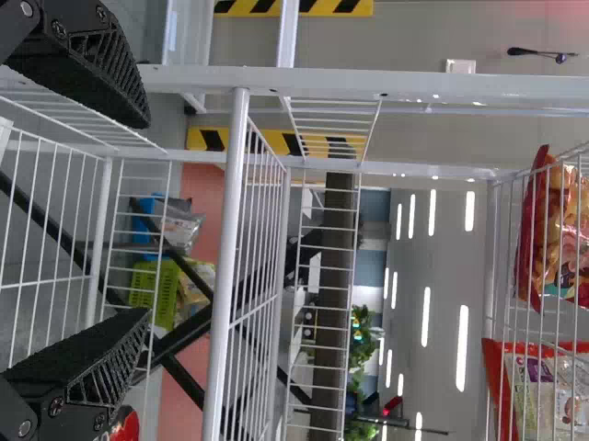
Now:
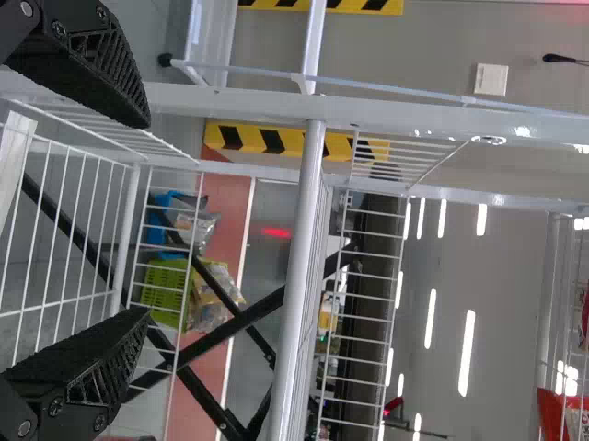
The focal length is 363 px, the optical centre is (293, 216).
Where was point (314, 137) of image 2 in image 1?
[239, 104]
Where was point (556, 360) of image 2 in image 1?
[497, 313]
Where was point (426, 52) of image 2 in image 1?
[397, 50]
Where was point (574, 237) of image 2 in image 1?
[508, 201]
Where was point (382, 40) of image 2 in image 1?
[354, 41]
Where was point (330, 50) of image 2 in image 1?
[305, 52]
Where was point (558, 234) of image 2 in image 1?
[496, 200]
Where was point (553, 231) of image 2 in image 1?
[492, 198]
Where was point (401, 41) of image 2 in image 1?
[373, 41]
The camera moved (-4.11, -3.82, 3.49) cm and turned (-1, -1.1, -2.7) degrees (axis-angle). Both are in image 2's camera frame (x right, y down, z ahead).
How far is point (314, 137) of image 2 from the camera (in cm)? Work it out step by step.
Same point in image 1: (239, 104)
Lens distortion: small
Corrected for the turn = (239, 104) rotated by (1, 1.1, 2.7) degrees = (251, 95)
Shift in x = 251 - 314 = -63 px
Pixels from centre = 251 - 293 = -42 px
Depth = (focal length × move right - pixels from centre × move ahead) / shift = (363 × (-4.11) - (-42) × 3.49) / (-63) = (-1491.93 - (-146.58)) / (-63) = -1345.35 / (-63) = 21.4 cm
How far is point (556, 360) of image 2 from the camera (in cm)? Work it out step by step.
Same point in image 1: (497, 313)
Lens distortion: small
Corrected for the turn = (497, 313) rotated by (1, 1.1, 2.7) degrees = (501, 317)
Shift in x = 501 - 556 = -55 px
Pixels from centre = 501 - 293 = 208 px
Depth = (focal length × move right - pixels from centre × move ahead) / shift = (363 × (-4.11) - 208 × 3.49) / (-55) = (-1491.93 - 725.92) / (-55) = -2217.85 / (-55) = 40.3 cm
